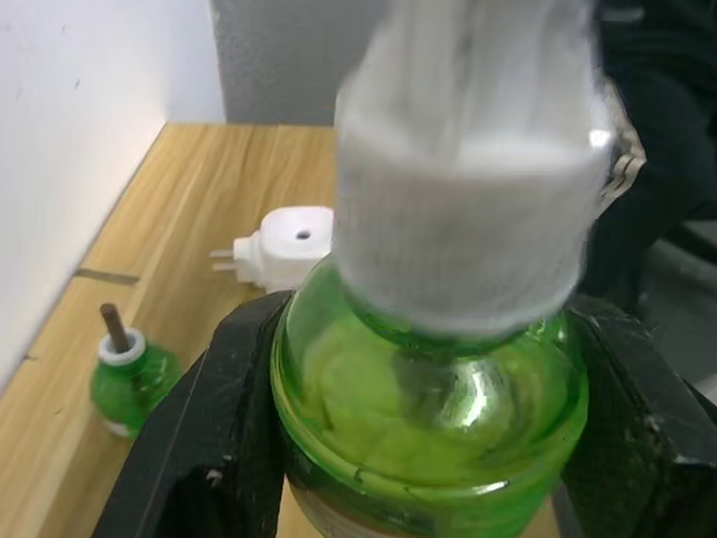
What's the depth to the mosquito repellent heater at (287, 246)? It's roughly 33.7 cm from the lens.
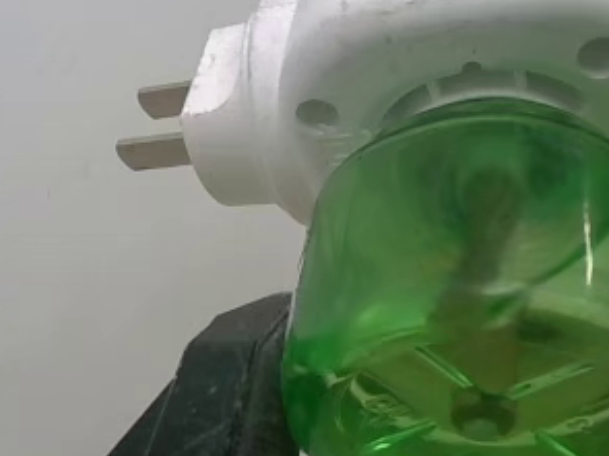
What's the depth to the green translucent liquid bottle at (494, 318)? It's roughly 6.7 cm from the lens.
